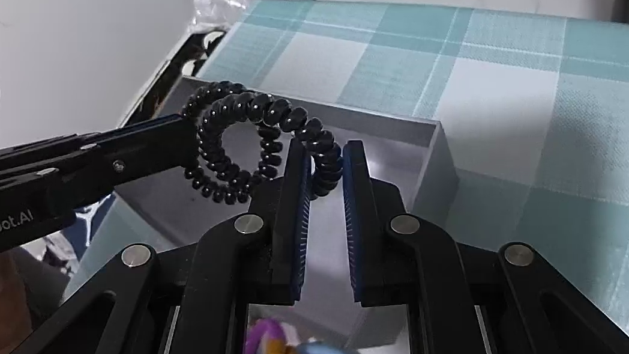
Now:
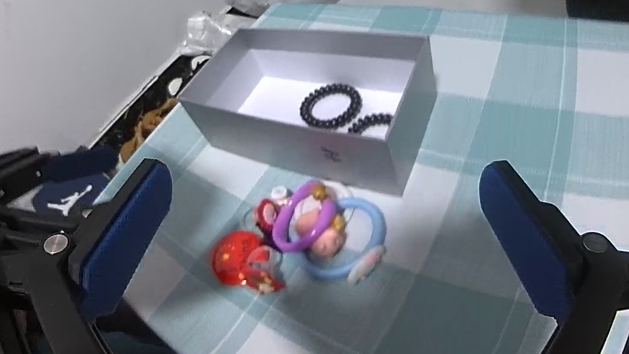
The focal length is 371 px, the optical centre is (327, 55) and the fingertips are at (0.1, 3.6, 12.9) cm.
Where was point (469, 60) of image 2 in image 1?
[511, 107]
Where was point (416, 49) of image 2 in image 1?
[427, 135]
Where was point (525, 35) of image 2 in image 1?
[591, 59]
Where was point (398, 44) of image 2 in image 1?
[403, 129]
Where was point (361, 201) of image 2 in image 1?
[336, 352]
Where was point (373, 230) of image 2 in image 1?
out of view
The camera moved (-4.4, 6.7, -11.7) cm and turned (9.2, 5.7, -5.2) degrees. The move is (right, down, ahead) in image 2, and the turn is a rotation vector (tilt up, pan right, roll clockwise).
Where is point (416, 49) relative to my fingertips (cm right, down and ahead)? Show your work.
Match in image 1: (427, 135)
Lens distortion: small
Without the rotation = (427, 135) rotated by (-9.2, -5.7, 5.2) degrees = (382, 205)
Shift in y = 205 - 49 = 156 px
Pixels from centre = 205 - 55 = 150 px
Depth = (focal length · move down - pixels from centre · move ahead) / shift = (371 · 6.7 - 150 · (-11.7)) / 156 = (2485.7 - (-1755)) / 156 = 4240.7 / 156 = 27.2 cm
Right of the camera = (x - centre x) · depth / focal length = (416 - 327) · 27.2 / 371 = 6.5 cm
Down from the camera = (y - centre y) · depth / focal length = (49 - 55) · 27.2 / 371 = -0.4 cm
Offset = (right, down, depth) - fingertips = (6.5, -0.4, 27.2) - (0.1, 3.6, 12.9) = (6.4, -4.0, 14.3) cm
Would the fingertips close on that exact spot? no
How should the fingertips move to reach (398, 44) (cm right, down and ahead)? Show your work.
Match in image 1: (403, 129)
Lens distortion: small
Without the rotation = (403, 129) rotated by (-9.2, -5.7, 5.2) degrees = (358, 197)
Shift in y = 197 - 44 = 153 px
Pixels from centre = 197 - 55 = 142 px
Depth = (focal length · move down - pixels from centre · move ahead) / shift = (371 · 6.7 - 142 · (-11.7)) / 153 = (2485.7 - (-1661.4)) / 153 = 4147.1 / 153 = 27.1 cm
Right of the camera = (x - centre x) · depth / focal length = (398 - 327) · 27.1 / 371 = 5.2 cm
Down from the camera = (y - centre y) · depth / focal length = (44 - 55) · 27.1 / 371 = -0.8 cm
Offset = (right, down, depth) - fingertips = (5.2, -0.8, 27.1) - (0.1, 3.6, 12.9) = (5.1, -4.4, 14.2) cm
Would the fingertips close on that exact spot? no
